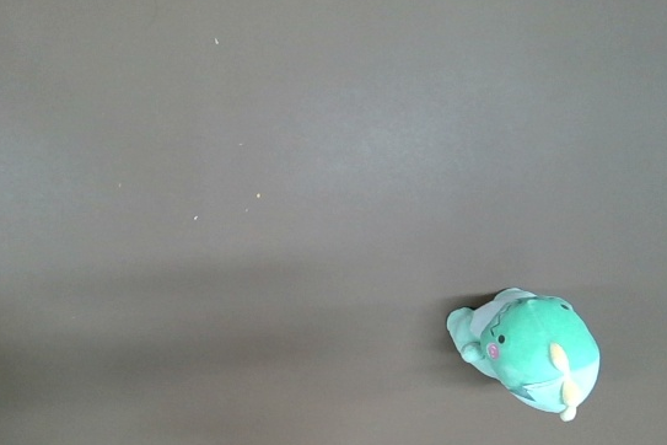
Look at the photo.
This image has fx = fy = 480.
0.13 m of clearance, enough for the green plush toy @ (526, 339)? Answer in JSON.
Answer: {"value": true}
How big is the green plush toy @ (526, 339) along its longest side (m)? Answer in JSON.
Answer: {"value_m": 0.147}
